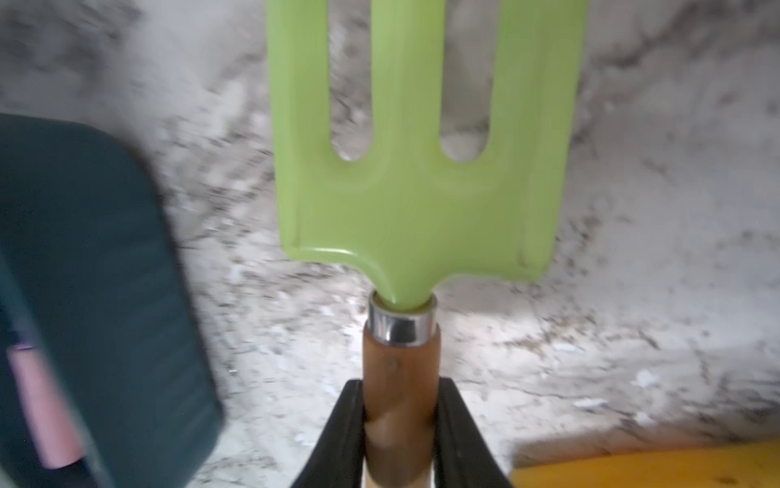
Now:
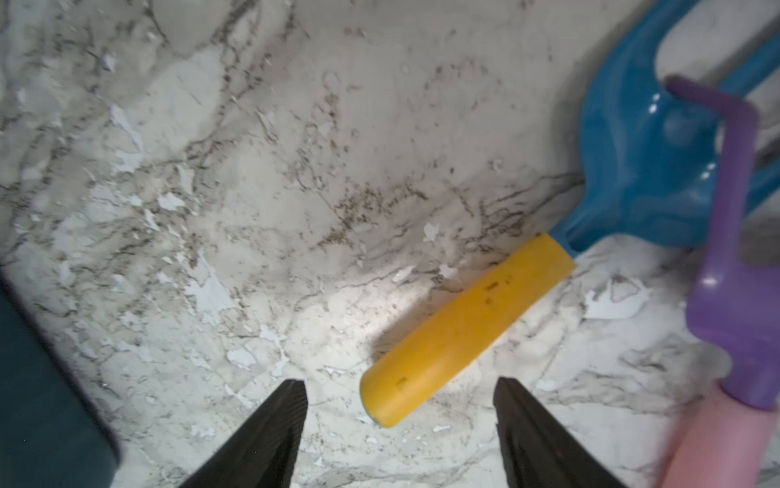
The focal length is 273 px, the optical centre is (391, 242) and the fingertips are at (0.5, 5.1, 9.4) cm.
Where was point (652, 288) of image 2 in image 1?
out of view
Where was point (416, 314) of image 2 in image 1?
[585, 442]
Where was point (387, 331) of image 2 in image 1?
[542, 442]
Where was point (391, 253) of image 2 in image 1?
[584, 380]
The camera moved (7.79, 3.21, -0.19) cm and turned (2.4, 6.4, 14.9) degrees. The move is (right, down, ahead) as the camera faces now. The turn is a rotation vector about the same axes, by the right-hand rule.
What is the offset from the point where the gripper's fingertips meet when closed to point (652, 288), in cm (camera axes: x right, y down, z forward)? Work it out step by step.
In image 1: out of view, so can't triangulate
Depth ≈ 11.0 cm
Right of the camera ≈ 10.5 cm
Down from the camera ≈ 1.7 cm
From the fingertips = (right, down, depth) − fingertips = (10.5, 1.7, 11.0) − (0.5, 5.1, 9.4) = (10.0, -3.4, 1.6) cm
Between the fingers? no
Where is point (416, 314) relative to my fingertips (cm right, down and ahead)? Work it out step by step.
In image 1: (585, 442)
Lens distortion: small
Without the rotation = (585, 442) rotated by (-2.4, -6.4, -14.9) degrees = (589, 393)
Parallax in x = 589 − 416 = 173 px
Pixels from centre = 589 − 391 = 198 px
Depth = (focal length × move right − pixels from centre × move ahead) ÷ parallax = (273 × 7.79 − 198 × (-0.19)) ÷ 173 = (2126.67 − (-37.62)) ÷ 173 = 2164.29 ÷ 173 = 12.5 cm
Right of the camera ≈ 1.1 cm
Down from the camera ≈ 3.1 cm
From the fingertips = (right, down, depth) − fingertips = (1.1, 3.1, 12.5) − (0.5, 5.1, 9.4) = (0.6, -2.0, 3.1) cm
Between the fingers? no
